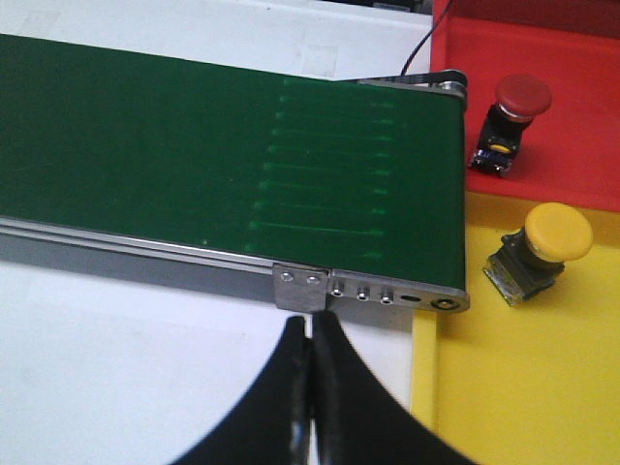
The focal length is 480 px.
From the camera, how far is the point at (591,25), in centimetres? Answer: Around 47.4 cm
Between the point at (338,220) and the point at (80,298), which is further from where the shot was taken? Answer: The point at (80,298)
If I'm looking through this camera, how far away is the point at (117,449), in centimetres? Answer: Around 28.7 cm
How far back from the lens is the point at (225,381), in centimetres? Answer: Around 30.9 cm
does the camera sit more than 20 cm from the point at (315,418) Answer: Nope
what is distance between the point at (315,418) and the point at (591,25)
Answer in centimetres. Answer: Around 52.6 cm
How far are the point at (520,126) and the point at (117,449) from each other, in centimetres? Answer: Around 34.2 cm
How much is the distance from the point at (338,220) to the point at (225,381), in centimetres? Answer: Around 12.8 cm
